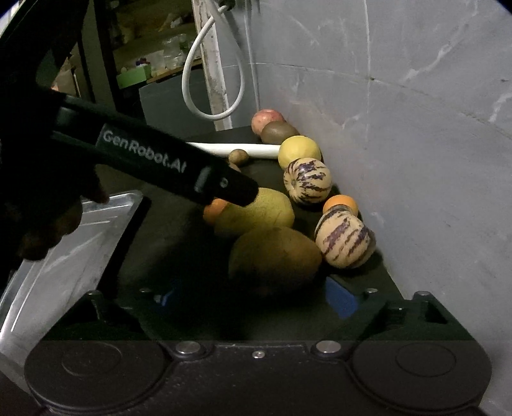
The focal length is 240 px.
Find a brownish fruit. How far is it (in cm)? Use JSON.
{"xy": [276, 132], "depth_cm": 36.1}
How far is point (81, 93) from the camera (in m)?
1.059
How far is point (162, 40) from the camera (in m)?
1.410
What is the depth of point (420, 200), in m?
0.136
